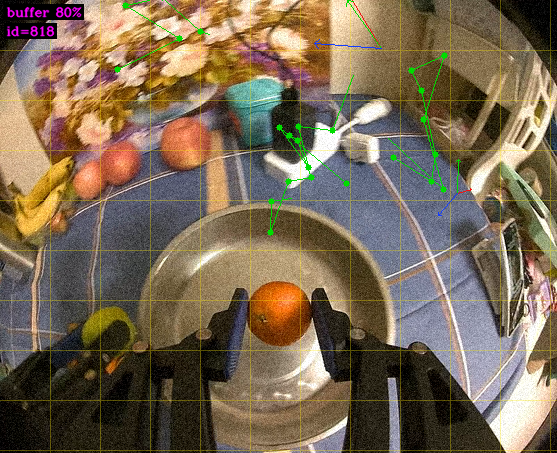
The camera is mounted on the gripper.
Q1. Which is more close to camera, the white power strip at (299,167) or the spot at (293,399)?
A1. the spot at (293,399)

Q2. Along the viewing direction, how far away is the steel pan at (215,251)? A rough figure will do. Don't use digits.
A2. two hundred seventeen millimetres

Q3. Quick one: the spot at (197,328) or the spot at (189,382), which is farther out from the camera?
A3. the spot at (197,328)

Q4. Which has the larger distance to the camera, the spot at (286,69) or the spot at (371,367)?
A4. the spot at (286,69)

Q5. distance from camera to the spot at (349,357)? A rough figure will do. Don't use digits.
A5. sixty-six millimetres

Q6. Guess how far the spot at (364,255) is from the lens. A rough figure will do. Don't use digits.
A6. one hundred eighty-three millimetres

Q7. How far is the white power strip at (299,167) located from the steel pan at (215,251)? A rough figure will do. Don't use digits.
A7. one hundred thirty-six millimetres

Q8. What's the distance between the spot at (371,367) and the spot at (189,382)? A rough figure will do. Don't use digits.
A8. fifty-seven millimetres

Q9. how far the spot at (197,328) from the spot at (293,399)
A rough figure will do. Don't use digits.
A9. one hundred fifteen millimetres

